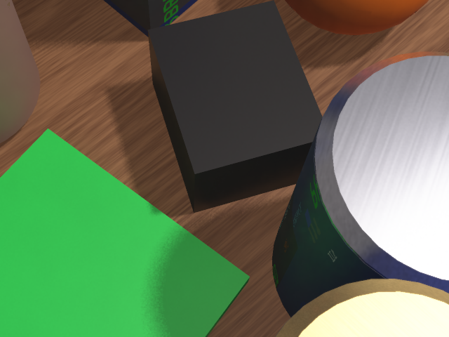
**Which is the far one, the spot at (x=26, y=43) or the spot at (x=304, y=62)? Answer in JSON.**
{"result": "spot at (x=304, y=62)"}

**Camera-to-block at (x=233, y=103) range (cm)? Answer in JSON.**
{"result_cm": 26.2}

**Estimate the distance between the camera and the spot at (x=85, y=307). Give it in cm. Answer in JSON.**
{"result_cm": 26.3}

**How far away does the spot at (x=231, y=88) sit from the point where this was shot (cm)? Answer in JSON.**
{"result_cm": 26.5}

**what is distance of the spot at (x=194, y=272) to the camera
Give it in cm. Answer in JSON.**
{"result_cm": 27.0}

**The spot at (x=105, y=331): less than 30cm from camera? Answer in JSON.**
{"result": true}

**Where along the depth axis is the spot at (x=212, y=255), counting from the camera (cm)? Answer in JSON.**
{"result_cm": 27.3}

